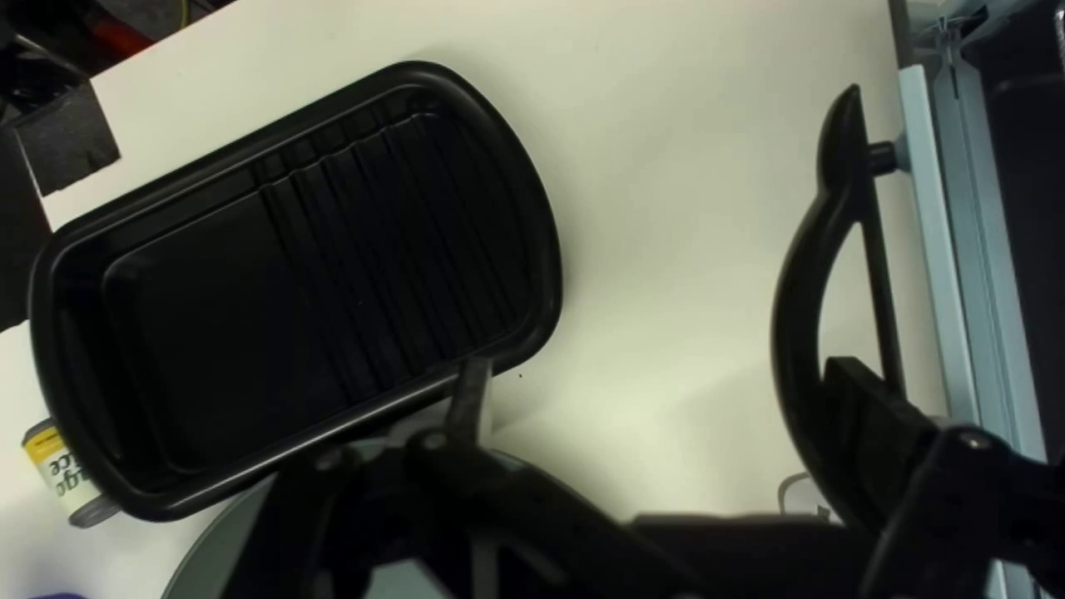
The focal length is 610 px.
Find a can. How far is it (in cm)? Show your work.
Pixel: (90, 508)
Edges: (29, 430), (99, 522)
Size in pixels = sqrt((99 - 29)**2 + (522 - 430)**2) = 116 px
Physical size ~ 5.6 cm
Depth = focal length * physical size / size in pixels = 610 * 5.6 / 116 = 29.4 cm
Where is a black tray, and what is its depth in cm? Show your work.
Pixel: (268, 300)
Edges: (46, 400), (537, 177)
Size in pixels = sqrt((537 - 46)**2 + (400 - 177)**2) = 539 px
Physical size ~ 25.8 cm
Depth = focal length * physical size / size in pixels = 610 * 25.8 / 539 = 29.2 cm
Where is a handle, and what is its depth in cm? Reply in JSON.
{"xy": [822, 418], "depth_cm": 15.7}
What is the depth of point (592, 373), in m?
0.30
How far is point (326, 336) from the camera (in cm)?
31.3
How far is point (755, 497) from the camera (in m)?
0.29
